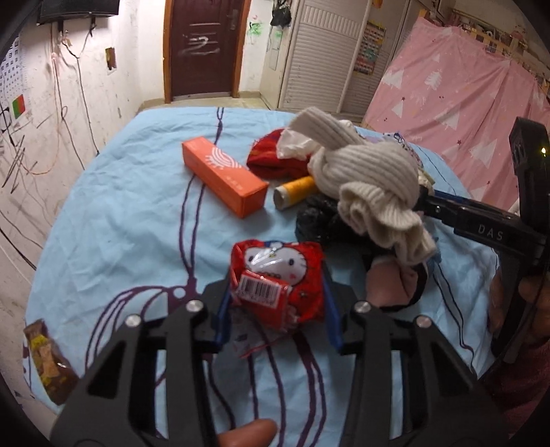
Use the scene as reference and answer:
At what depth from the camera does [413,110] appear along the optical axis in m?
1.257

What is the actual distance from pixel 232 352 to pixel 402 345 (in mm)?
83

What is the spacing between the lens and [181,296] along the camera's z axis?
0.357 ft

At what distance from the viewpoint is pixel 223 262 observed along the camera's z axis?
0.129 meters

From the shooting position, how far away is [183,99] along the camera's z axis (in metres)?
2.071

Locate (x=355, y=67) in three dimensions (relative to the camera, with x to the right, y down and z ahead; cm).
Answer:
(84.8, -165.5, 179.0)

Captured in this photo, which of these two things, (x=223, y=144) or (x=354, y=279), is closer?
(x=354, y=279)

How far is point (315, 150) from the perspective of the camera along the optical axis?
0.571 feet

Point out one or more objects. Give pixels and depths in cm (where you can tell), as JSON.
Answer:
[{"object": "barcode label", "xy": [258, 291], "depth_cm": 9.6}, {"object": "brown snack packet", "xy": [46, 361]}, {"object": "yellow cylinder-shaped tube", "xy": [296, 193], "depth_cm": 16.4}, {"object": "long orange cardboard box", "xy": [223, 181], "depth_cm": 14.7}, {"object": "knotted cream ribbed knit garment", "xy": [371, 182], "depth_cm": 11.1}]

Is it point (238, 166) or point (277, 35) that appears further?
point (277, 35)

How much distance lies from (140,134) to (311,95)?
85.72 inches

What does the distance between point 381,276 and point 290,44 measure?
2.075 metres

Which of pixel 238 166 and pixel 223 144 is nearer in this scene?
pixel 238 166

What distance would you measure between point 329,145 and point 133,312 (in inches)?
6.48

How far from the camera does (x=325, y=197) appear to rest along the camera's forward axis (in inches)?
5.64

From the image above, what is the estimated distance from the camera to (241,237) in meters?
0.146

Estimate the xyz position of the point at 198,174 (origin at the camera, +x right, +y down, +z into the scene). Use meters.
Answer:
(-0.070, -0.037, 0.173)

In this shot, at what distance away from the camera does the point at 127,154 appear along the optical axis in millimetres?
181
